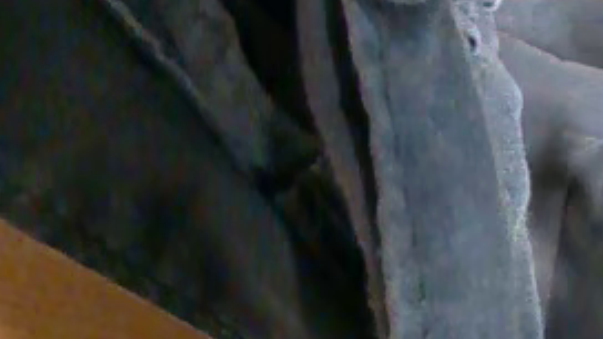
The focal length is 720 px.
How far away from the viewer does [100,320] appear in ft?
0.821

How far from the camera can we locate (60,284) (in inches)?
9.77

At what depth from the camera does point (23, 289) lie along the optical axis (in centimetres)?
24.3

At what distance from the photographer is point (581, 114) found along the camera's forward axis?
14.22 inches

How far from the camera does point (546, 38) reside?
37.2 cm
